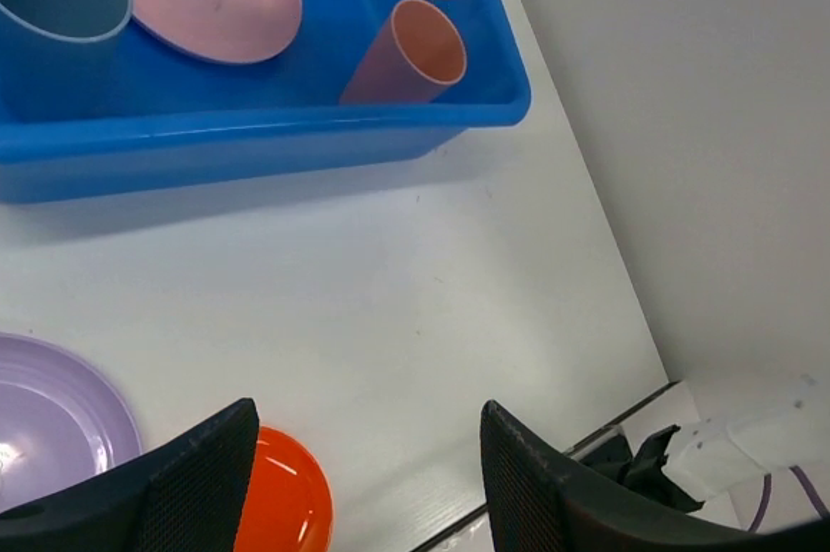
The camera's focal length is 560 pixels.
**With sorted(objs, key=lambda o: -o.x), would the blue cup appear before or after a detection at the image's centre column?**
After

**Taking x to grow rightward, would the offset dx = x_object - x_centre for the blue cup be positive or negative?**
Negative

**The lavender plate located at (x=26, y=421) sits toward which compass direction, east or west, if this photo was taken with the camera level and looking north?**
West

